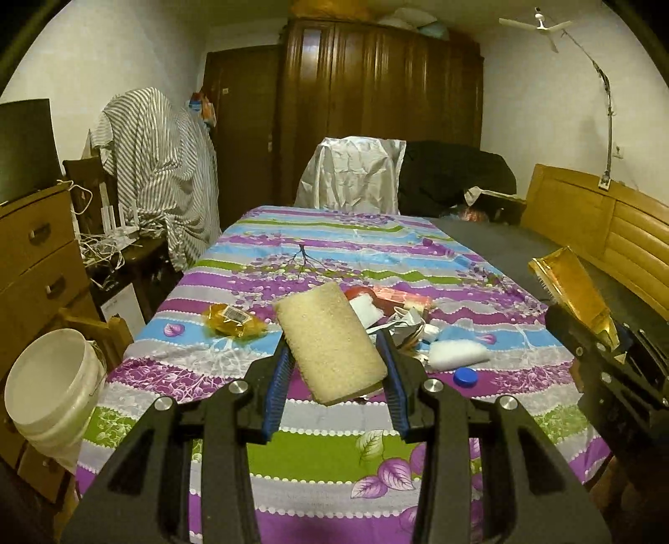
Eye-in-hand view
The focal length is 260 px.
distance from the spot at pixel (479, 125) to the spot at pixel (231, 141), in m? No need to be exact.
2.6
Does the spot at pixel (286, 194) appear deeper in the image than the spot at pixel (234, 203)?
No
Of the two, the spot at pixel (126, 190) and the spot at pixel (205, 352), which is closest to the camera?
spot at pixel (205, 352)
